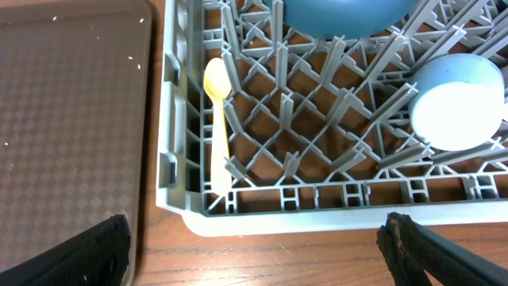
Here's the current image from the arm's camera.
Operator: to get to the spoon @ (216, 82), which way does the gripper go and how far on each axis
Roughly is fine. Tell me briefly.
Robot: 2 inches left, 0 inches up and 9 inches forward.
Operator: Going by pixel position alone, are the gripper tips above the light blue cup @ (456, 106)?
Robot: No.
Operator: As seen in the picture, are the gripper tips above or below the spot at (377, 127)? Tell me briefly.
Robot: In the picture, the gripper tips are below the spot at (377, 127).
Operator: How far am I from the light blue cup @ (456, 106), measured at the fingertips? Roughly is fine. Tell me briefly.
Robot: Estimated at 8 inches.
